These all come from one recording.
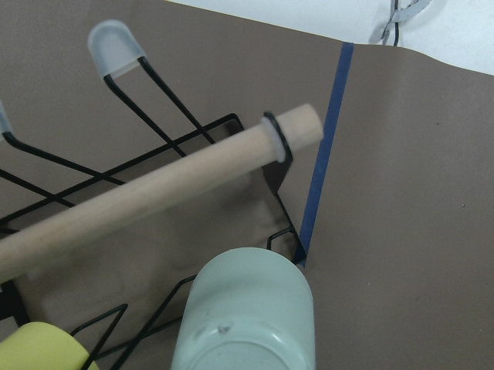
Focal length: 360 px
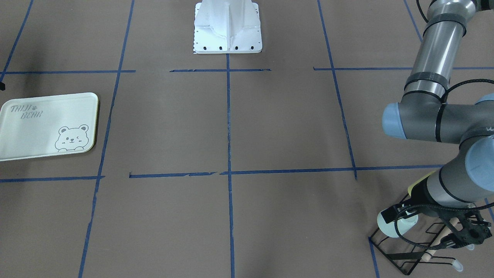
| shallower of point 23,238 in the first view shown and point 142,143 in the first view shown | point 23,238 in the first view shown |
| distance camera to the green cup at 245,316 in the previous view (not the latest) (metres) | 0.142 |
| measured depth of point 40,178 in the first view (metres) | 0.302 |
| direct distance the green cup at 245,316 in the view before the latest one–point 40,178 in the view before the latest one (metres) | 0.244 |
